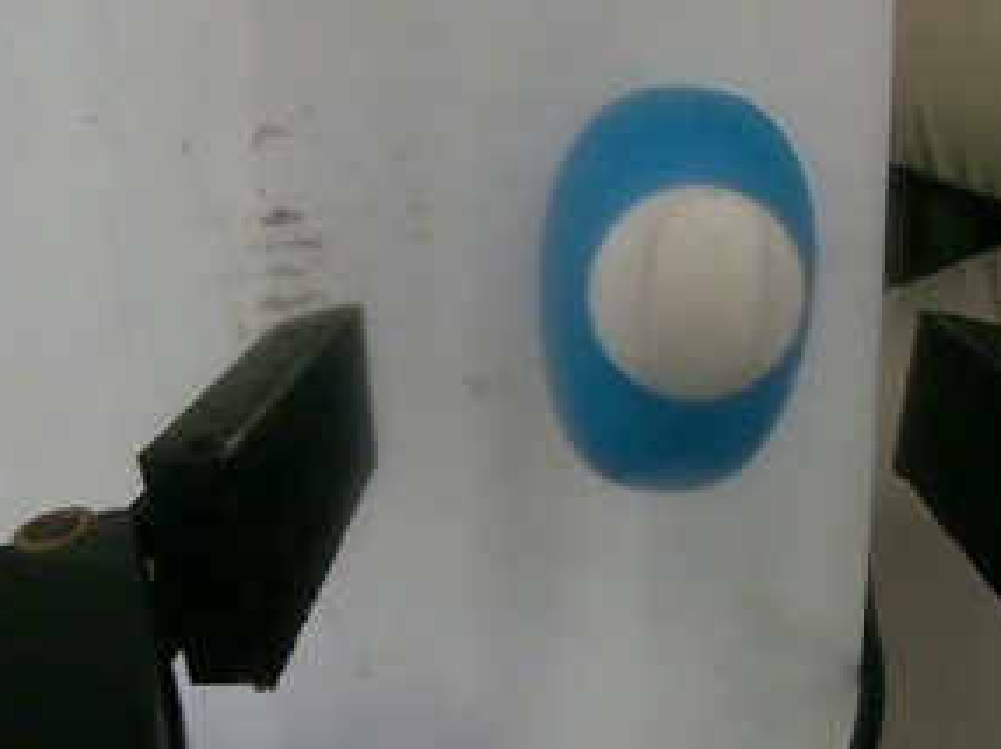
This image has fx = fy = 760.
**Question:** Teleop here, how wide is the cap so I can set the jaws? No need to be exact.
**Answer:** around 3 centimeters

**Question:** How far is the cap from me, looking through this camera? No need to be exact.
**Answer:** around 11 centimeters

